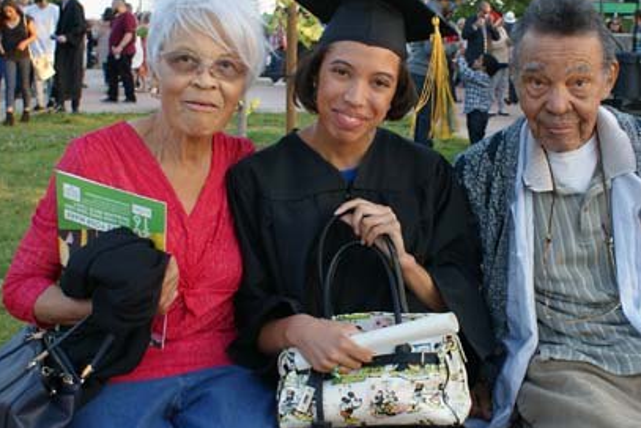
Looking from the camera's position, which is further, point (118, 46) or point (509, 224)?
point (118, 46)

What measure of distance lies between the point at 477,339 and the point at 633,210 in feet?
1.99

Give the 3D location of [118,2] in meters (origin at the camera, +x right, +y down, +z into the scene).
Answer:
(-3.67, -3.88, 16.71)

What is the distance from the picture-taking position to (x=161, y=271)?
2159 mm

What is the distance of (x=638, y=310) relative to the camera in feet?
8.32

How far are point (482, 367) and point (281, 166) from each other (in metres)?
0.82

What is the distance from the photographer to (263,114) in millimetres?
15550

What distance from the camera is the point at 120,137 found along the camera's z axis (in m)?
2.55

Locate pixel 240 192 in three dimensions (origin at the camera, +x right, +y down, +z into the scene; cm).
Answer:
(-22, -6, 253)

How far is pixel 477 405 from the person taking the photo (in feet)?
8.63

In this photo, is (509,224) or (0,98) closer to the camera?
(509,224)

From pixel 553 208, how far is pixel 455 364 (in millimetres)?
682

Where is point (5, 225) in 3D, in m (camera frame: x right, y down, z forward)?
(-2.35, 0.09, 6.94)

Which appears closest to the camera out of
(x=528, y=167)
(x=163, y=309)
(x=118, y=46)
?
(x=163, y=309)

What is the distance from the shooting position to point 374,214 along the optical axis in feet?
7.68

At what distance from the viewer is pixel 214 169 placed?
2586mm

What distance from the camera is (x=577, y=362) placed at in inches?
97.3

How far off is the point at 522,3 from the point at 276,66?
2559 cm

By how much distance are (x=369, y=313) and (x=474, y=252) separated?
1.61ft

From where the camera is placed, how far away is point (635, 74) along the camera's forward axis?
8.68 m

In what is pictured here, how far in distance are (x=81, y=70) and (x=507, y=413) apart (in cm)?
1359

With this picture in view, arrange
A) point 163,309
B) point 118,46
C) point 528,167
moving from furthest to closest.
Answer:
point 118,46
point 528,167
point 163,309
